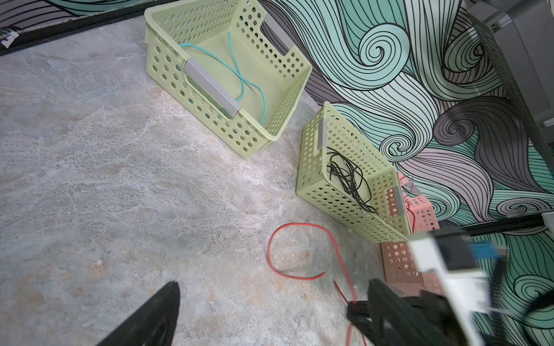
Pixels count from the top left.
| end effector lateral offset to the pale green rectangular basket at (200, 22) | 12 centimetres to the left |
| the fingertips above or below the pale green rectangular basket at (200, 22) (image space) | below |
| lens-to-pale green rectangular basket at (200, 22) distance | 33 centimetres |
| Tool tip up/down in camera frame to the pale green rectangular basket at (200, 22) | up |
